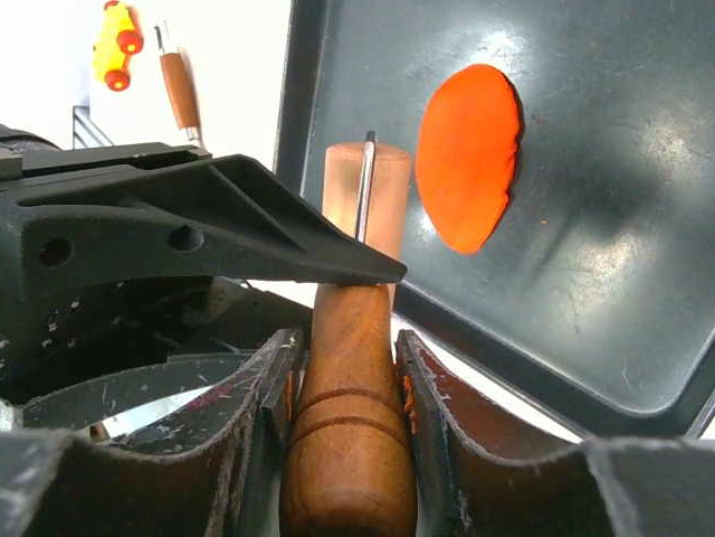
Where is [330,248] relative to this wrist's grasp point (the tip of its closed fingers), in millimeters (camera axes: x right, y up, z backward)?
(-7, 28, -21)

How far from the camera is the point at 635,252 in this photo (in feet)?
0.827

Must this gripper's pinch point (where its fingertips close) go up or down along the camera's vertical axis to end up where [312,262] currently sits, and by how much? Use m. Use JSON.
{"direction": "up", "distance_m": 0.023}

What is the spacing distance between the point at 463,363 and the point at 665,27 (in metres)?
0.224

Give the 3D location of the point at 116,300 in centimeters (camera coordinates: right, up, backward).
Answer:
(-8.1, -1.1, -16.2)

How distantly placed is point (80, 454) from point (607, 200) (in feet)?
0.902

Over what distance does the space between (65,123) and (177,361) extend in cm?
79.6

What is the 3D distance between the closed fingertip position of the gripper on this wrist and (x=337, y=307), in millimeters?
10

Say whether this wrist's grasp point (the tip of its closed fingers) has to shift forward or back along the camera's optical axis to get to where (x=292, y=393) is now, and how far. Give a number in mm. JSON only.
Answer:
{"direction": "back", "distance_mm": 34}

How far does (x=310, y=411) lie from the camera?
0.358 ft

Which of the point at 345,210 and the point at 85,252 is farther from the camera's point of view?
the point at 345,210

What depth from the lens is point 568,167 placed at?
0.879ft

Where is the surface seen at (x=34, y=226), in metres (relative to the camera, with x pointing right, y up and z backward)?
(-0.071, 0.009, -0.106)

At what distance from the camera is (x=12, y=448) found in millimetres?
33

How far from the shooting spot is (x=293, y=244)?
0.162 metres

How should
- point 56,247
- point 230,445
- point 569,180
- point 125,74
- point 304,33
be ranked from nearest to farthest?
point 230,445 < point 56,247 < point 569,180 < point 304,33 < point 125,74

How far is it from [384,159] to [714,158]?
160 mm

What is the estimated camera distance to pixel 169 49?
0.507 meters

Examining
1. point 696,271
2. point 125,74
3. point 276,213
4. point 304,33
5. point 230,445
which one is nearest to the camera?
point 230,445

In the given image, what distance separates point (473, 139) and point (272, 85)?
215 millimetres

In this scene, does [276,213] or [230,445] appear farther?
[276,213]

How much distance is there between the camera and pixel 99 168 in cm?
13.9

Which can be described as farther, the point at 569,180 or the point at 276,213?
the point at 569,180

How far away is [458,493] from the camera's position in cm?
6.0

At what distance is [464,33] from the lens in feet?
0.973

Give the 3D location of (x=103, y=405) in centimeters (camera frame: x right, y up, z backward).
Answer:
(-7.8, -4.2, -14.8)

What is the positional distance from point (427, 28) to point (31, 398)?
29.7 centimetres
